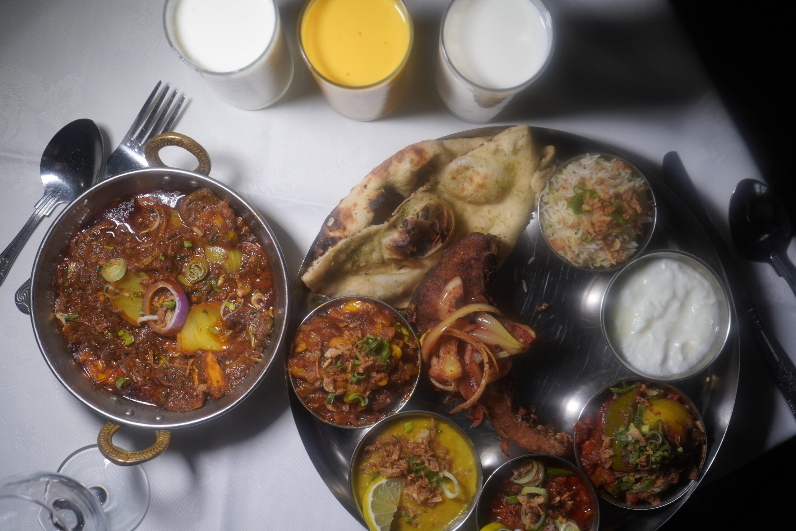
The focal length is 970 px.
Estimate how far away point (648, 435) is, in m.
0.672
